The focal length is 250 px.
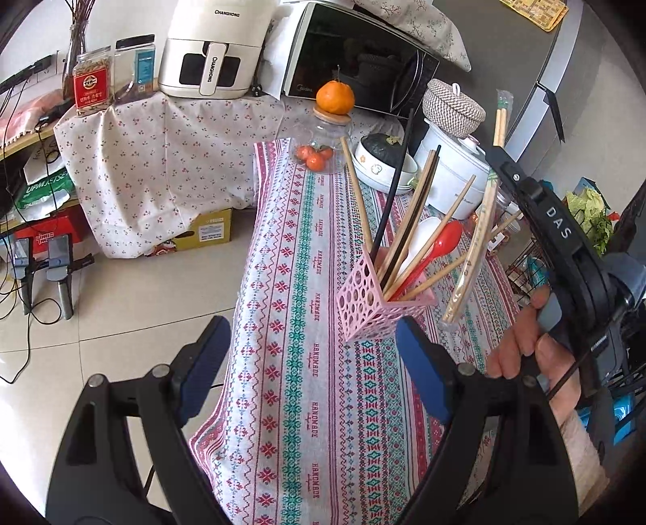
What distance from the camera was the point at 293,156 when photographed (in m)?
0.50

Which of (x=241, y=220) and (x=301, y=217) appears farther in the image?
(x=241, y=220)

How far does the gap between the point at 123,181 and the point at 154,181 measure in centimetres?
8.4

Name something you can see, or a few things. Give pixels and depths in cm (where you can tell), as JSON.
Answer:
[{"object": "pink holder", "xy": [365, 301], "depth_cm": 25.0}, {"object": "glass jar", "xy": [323, 137]}, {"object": "white spoon", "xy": [422, 234], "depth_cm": 25.3}, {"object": "red spoon", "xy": [440, 246], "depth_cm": 24.2}, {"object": "white pot", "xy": [456, 174], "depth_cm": 46.5}, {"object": "dark squash", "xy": [382, 148], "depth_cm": 47.2}]

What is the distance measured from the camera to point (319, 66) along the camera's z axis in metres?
0.43

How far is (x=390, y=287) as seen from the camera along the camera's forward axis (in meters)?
0.27

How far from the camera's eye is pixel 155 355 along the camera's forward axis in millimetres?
457

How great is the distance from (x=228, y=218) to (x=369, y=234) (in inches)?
19.45

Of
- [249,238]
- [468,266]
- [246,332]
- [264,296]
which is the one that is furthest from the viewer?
[249,238]

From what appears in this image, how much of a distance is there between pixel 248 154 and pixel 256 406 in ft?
1.87

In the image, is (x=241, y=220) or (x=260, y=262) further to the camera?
(x=241, y=220)

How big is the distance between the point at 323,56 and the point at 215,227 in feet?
1.67

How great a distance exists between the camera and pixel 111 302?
0.48 meters

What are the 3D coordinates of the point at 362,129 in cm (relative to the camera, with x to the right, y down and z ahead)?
(15.5, -38.1, 67.9)

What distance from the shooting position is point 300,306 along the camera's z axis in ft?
0.99

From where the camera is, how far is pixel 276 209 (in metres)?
0.40

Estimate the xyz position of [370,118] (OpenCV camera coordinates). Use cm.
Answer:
(17.6, -41.1, 65.5)

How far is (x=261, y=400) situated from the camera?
0.21 m
